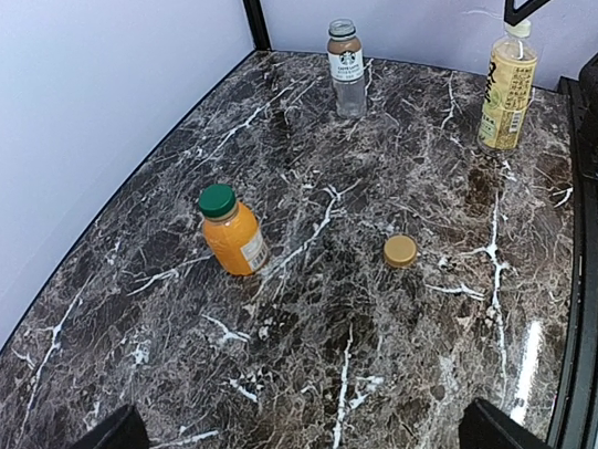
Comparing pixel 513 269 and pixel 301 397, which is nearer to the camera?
pixel 301 397

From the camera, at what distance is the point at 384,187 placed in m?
0.518

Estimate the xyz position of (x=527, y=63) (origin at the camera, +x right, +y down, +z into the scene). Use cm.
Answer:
(28.6, -20.1, 38.5)

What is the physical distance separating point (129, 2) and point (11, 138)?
0.314m

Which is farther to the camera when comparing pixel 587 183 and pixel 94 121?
pixel 94 121

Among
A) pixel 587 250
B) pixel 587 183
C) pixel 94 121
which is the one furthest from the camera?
pixel 94 121

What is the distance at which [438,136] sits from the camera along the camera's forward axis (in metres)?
0.562

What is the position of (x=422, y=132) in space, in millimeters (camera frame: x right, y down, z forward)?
(199, -148, 576)

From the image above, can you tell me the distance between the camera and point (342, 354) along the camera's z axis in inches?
15.10

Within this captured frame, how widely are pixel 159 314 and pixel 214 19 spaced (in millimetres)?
647

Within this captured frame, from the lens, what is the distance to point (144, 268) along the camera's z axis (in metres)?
0.503

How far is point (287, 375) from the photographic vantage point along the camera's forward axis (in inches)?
14.94

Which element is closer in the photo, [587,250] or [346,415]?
[346,415]

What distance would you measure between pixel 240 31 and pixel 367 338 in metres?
0.773

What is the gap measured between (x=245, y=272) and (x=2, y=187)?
391 millimetres

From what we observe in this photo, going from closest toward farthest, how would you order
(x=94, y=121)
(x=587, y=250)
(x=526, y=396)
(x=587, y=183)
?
(x=526, y=396) → (x=587, y=250) → (x=587, y=183) → (x=94, y=121)

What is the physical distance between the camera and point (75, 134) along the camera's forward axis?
0.538 metres

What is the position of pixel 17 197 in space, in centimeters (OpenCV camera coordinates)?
(-42.9, -4.2, 46.7)

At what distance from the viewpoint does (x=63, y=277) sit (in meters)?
0.520

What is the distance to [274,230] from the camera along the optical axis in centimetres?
50.3

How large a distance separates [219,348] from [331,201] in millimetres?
243

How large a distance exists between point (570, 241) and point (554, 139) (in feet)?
0.682

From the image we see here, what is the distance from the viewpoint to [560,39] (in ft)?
1.872
